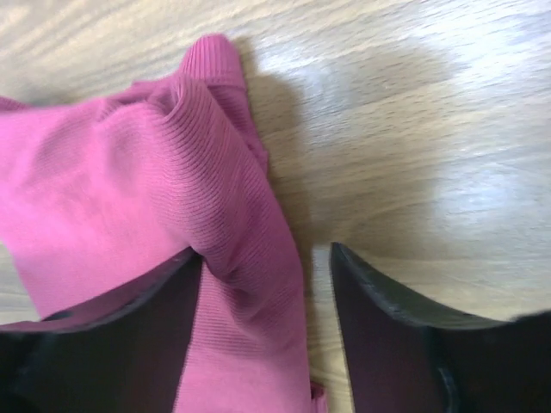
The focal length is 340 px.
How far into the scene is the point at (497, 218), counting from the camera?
5.1 inches
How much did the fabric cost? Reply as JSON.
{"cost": null, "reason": "can't tell from the photo"}
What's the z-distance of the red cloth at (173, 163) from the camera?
4.4 inches
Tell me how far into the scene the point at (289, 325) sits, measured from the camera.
6.0 inches
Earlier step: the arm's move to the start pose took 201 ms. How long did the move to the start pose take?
201 ms
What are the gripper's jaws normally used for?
Grasping and holding objects
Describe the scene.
A pink piece of ribbed fabric lies bunched and folded on a wood-grain surface, filling much of the left side. Two dark gripper fingers reach in from the bottom of the view, one over the fabric and one to its right.
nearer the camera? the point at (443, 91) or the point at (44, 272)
the point at (443, 91)
